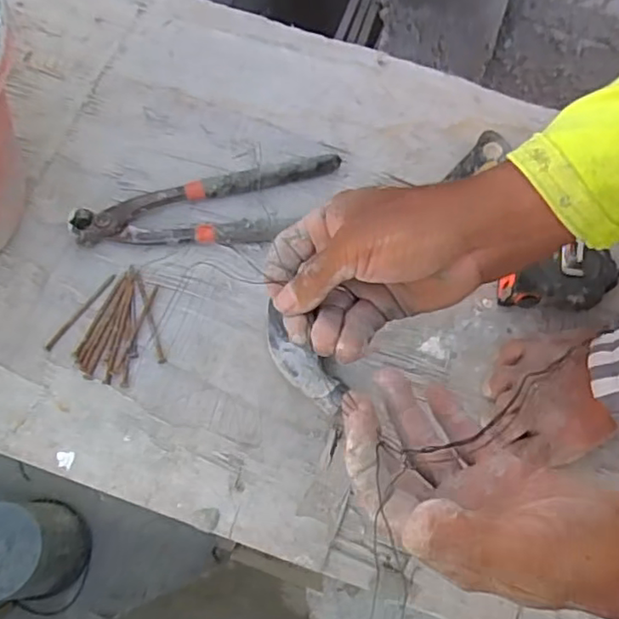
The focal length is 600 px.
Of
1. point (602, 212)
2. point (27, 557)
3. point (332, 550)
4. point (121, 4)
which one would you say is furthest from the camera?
point (27, 557)

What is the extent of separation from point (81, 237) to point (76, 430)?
0.147 meters

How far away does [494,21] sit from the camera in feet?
2.446

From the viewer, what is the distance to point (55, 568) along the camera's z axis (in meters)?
1.886

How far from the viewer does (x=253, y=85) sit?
21.60 inches

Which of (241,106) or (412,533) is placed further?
(241,106)

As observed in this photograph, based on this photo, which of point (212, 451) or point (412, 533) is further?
point (212, 451)

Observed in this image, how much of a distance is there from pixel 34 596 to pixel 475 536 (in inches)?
88.16

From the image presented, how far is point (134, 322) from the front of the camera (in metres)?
0.450

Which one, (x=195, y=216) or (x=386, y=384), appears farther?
(x=195, y=216)

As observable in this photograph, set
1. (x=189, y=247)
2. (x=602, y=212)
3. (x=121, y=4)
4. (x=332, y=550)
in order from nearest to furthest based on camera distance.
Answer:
(x=602, y=212)
(x=332, y=550)
(x=189, y=247)
(x=121, y=4)

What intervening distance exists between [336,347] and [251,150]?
0.272m

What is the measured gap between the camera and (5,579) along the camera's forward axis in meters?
1.721

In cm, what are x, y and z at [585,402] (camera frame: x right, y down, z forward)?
(19.0, 6.4, 41.4)

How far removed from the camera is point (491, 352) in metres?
0.473

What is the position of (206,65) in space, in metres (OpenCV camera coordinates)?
(-0.096, -0.226, 0.557)

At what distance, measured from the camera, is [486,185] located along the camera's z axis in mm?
296

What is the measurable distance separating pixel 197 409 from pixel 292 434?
0.072m

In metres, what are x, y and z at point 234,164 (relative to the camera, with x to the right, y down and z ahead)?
(-0.065, -0.125, 0.517)

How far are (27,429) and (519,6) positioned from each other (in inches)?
27.46

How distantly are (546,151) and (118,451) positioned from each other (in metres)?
0.337

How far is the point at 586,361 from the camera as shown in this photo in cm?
42.5

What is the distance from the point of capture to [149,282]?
474 mm
